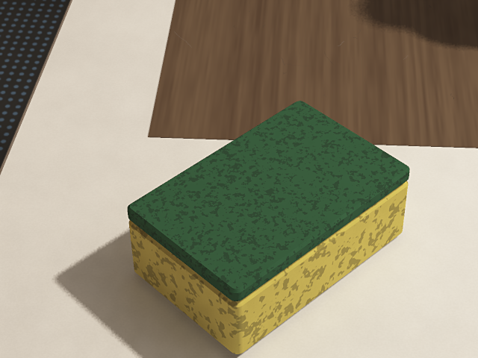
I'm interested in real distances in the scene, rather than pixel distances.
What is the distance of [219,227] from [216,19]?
18.2cm

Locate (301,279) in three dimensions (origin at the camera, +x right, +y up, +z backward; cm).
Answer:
(2.2, -3.5, -38.3)

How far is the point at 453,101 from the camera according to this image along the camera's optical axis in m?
0.484

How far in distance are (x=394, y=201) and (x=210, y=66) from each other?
138mm

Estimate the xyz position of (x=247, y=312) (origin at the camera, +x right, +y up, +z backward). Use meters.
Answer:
(0.003, -0.045, -0.367)

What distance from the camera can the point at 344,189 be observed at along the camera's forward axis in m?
0.392

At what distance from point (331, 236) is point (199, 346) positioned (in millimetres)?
60

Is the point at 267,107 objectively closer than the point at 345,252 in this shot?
No

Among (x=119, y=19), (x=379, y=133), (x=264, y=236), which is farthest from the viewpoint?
(x=119, y=19)

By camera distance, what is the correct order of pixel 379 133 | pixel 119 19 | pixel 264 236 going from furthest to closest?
pixel 119 19, pixel 379 133, pixel 264 236

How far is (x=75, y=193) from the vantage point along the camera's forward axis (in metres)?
0.444

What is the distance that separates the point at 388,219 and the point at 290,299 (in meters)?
0.052

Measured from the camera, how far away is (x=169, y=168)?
45.4cm

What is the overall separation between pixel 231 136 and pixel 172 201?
85mm

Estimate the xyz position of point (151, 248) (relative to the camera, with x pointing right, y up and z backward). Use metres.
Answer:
(-0.031, -0.025, -0.388)

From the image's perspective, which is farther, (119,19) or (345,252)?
(119,19)

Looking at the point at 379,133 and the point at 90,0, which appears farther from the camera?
the point at 90,0

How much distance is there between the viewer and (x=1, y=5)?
2246 mm

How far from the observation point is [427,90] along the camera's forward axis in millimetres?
490

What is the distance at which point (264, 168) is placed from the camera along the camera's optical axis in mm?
401

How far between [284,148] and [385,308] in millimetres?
70

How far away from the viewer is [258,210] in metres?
0.385

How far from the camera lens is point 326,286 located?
1.308ft
